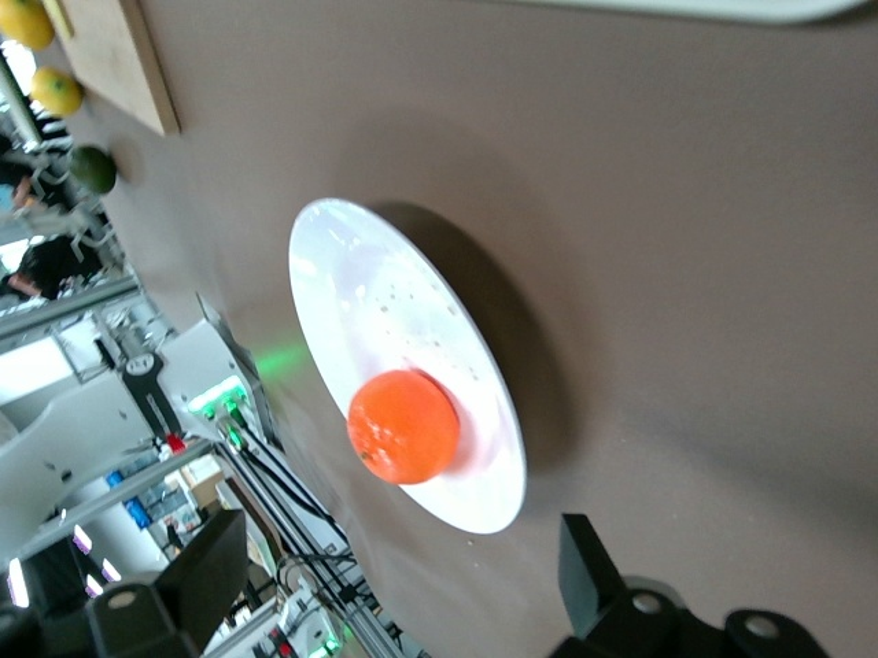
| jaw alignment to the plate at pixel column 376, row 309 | 30 mm left; 53 mm up |
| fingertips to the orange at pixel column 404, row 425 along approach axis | 144 mm |
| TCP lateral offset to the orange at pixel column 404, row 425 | 10 mm left |
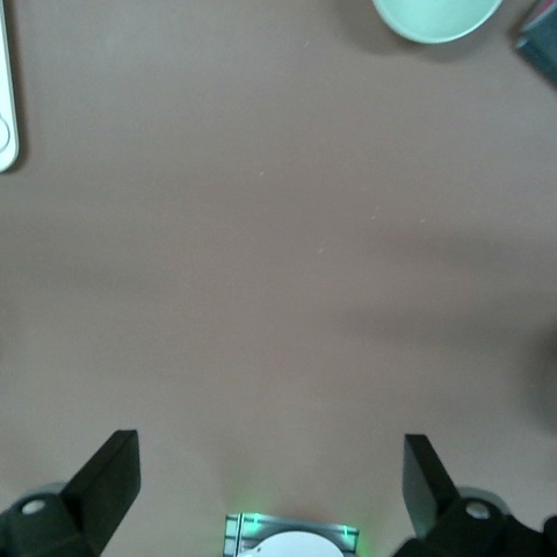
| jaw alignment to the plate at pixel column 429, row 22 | 129 mm right; 268 mm up |
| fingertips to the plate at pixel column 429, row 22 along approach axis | 280 mm |
